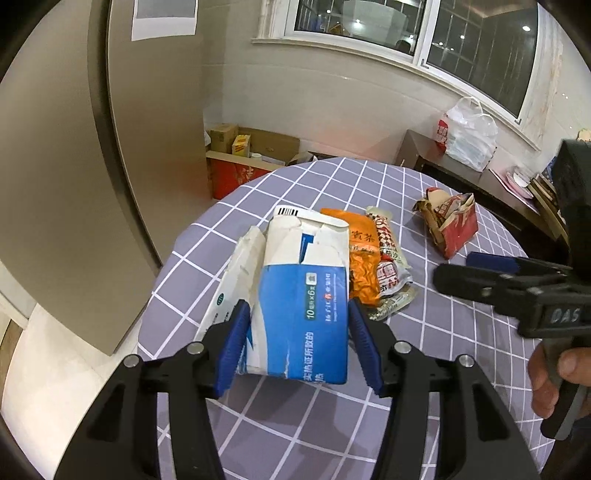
Prompt: Tell me: the spot at pixel x=325, y=382 or the spot at pixel x=436, y=325, which is nearer the camera? Tell me briefly.
Response: It's the spot at pixel x=325, y=382.

Prompt: At what distance from the camera does the spot at pixel x=458, y=258 appear? Tell me briefly.
Response: Approximately 0.223 m.

Prompt: Range to the spot at pixel x=451, y=304? Tell me briefly.
Response: I'd say 0.177 m.

Prompt: If I'm looking through this camera, how far away is the spot at pixel x=465, y=205? Tell me briefly.
Response: Maybe 0.225 m.

Prompt: Is the spot at pixel x=246, y=172 or the spot at pixel x=457, y=403 the nearer one? Tell me briefly.
Response: It looks like the spot at pixel x=457, y=403 is nearer.

